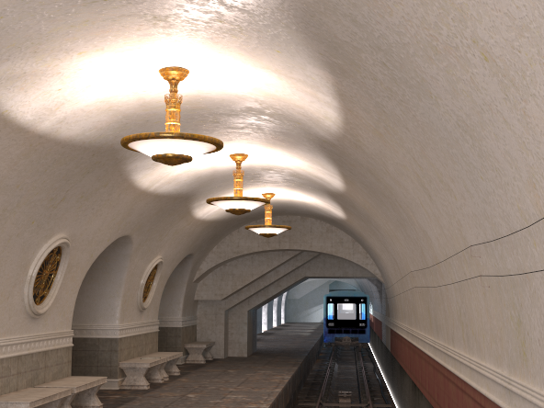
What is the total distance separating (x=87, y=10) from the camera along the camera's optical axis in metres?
6.37

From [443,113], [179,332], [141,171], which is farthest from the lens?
[179,332]

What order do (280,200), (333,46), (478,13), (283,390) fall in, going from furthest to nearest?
(280,200), (283,390), (333,46), (478,13)

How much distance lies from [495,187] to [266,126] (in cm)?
589

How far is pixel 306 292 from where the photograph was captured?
59.1 meters

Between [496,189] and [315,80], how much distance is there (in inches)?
105

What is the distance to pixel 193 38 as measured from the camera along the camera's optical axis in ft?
23.1

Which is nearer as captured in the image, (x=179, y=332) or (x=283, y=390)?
(x=283, y=390)

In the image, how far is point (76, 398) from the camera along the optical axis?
12.8 metres

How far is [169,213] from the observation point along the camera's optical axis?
51.5ft

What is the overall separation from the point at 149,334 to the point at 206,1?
43.1ft

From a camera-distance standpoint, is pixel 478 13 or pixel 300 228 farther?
pixel 300 228

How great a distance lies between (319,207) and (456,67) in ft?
47.6

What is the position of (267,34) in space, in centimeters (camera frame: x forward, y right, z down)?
(637, -3, -133)

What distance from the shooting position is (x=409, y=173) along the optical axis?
7491 millimetres

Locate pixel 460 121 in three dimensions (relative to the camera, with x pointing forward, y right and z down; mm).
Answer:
(4714, 1094, -476)

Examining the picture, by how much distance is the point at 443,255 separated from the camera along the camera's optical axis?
27.0ft

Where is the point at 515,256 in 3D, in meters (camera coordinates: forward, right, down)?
(4.93, 1.48, 0.32)

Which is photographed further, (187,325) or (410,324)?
(187,325)

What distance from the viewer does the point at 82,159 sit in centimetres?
1017

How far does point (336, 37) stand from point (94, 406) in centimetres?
894

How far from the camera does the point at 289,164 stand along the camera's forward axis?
13176 mm

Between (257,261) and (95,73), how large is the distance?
15.6 metres
